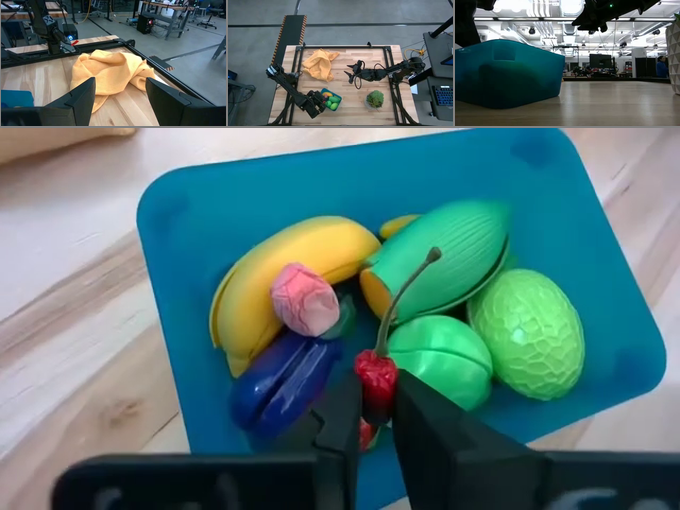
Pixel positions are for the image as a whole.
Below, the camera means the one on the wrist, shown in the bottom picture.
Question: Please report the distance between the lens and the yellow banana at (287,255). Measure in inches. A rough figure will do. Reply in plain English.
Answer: The depth of the yellow banana at (287,255) is 7 in.

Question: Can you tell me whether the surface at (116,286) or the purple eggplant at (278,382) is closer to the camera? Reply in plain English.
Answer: Looking at the surface at (116,286) and the purple eggplant at (278,382), the camera sits closer to the purple eggplant at (278,382).

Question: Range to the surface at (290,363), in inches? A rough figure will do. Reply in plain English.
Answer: The surface at (290,363) has a depth from the camera of 7 in.

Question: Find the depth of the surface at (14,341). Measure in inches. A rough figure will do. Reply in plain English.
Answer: In camera coordinates, the surface at (14,341) has a depth of 7 in.

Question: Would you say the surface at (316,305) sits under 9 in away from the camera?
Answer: yes

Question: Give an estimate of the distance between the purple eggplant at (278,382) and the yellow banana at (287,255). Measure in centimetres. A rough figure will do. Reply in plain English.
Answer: The 3D distance between the purple eggplant at (278,382) and the yellow banana at (287,255) comes to 6 cm.

